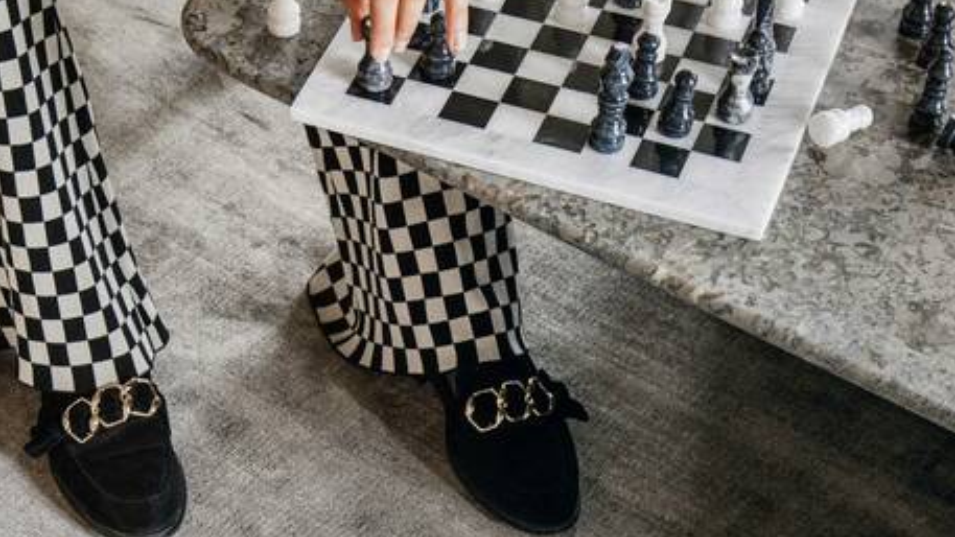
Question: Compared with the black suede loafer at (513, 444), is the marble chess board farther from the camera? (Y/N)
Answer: N

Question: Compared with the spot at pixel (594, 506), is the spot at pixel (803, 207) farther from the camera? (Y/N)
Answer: N

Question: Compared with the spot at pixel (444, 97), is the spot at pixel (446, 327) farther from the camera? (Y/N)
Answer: Y

